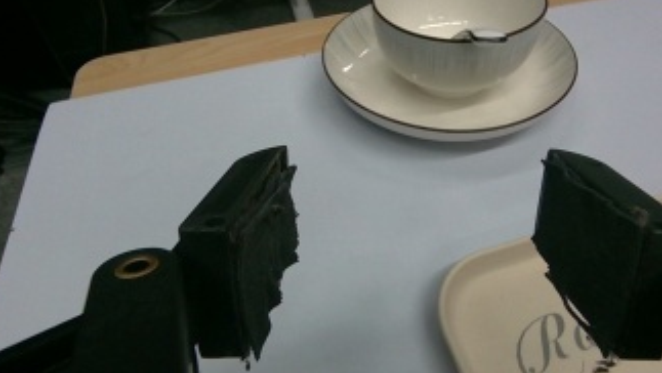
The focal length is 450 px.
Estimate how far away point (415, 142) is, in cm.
30.4
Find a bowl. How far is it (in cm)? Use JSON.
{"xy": [460, 11], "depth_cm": 34.0}
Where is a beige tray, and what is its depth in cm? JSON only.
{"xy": [527, 357], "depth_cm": 19.9}
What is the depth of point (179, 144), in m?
0.308
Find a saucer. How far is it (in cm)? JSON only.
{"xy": [488, 115], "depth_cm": 30.7}
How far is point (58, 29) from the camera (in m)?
1.185
